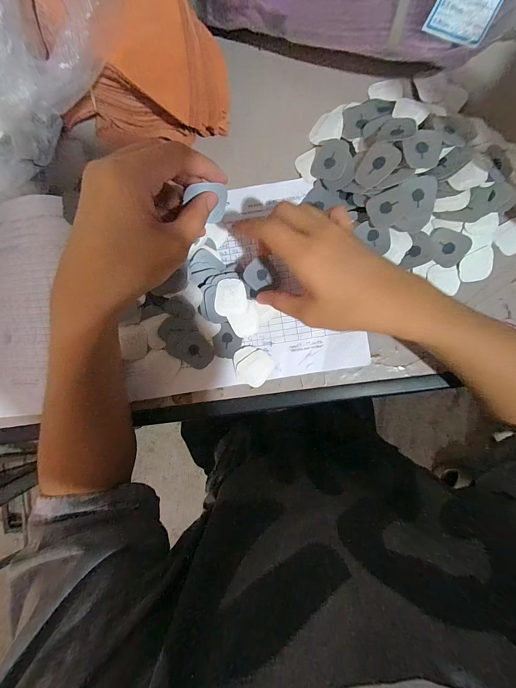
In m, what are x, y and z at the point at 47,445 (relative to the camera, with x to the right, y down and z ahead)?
(-0.182, 0.088, 0.235)

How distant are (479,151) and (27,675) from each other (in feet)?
1.738

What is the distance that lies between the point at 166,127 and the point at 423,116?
0.257m

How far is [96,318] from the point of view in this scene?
18.3cm

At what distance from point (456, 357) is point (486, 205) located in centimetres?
15.3

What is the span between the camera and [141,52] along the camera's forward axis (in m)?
0.215

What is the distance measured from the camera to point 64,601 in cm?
19.9

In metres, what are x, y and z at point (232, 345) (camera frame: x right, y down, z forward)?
(-0.028, 0.001, 0.295)

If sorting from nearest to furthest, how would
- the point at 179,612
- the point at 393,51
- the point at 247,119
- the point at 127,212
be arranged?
the point at 127,212
the point at 179,612
the point at 393,51
the point at 247,119

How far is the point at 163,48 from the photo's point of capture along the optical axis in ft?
0.713

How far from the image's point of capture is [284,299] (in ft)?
0.833

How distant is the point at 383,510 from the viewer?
0.973 feet

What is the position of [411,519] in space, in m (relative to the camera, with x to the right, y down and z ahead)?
(0.158, 0.180, 0.278)

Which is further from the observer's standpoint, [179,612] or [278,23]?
[278,23]

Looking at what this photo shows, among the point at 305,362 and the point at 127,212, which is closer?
the point at 127,212

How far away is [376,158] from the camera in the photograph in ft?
0.838

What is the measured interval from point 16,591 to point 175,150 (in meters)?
0.356

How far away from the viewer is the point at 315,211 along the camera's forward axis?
22.7 cm

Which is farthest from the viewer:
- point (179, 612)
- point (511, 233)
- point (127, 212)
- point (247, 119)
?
point (247, 119)

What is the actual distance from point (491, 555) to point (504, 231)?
31.5 centimetres

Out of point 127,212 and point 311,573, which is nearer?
point 127,212

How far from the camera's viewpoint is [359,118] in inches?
10.92

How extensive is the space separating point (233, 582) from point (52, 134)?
16.34 inches
